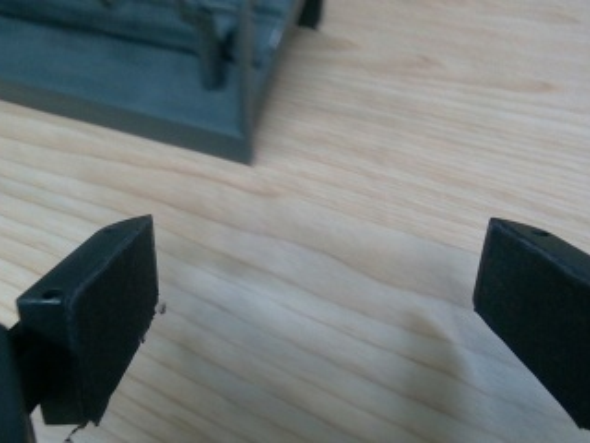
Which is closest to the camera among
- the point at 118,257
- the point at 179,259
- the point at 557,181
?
the point at 118,257

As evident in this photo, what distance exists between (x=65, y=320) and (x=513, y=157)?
15.1 centimetres

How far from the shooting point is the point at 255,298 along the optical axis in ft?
0.382

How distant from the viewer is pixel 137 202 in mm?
134

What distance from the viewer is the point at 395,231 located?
0.130 metres

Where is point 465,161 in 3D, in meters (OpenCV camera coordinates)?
(0.062, -0.022, 0.148)

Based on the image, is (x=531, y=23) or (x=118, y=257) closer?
(x=118, y=257)

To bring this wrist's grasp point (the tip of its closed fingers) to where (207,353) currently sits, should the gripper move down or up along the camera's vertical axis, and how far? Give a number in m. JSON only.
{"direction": "down", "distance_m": 0.029}

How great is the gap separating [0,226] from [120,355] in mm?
85

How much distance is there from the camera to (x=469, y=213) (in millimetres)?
135

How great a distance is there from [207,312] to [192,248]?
0.022m

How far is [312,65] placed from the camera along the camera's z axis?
177 mm

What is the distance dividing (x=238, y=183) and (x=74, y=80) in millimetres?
75

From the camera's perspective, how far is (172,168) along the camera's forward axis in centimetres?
14.2

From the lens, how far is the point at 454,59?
182 mm

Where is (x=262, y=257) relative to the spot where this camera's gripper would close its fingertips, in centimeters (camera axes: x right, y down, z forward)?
(-1.3, 0.5, 1.1)

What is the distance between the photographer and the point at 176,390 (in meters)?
0.101

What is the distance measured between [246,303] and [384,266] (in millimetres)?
43

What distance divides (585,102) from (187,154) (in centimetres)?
16.1

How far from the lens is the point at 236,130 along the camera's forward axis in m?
0.135

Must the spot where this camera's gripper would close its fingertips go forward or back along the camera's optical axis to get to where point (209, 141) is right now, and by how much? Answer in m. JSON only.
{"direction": "forward", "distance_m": 0.027}

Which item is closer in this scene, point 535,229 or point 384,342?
point 535,229

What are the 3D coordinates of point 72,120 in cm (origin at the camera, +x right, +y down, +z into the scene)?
(-8.9, -4.0, 15.5)

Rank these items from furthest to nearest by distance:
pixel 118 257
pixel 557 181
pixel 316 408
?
pixel 557 181 > pixel 316 408 > pixel 118 257

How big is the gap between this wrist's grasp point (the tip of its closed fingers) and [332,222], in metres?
0.022

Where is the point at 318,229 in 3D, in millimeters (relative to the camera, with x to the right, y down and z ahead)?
(7, 3, 130)

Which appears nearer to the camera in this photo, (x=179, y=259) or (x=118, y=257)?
(x=118, y=257)
